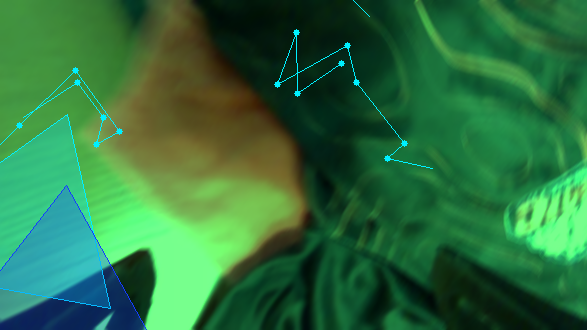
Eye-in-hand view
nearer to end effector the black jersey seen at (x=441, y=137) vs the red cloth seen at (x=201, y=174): red cloth
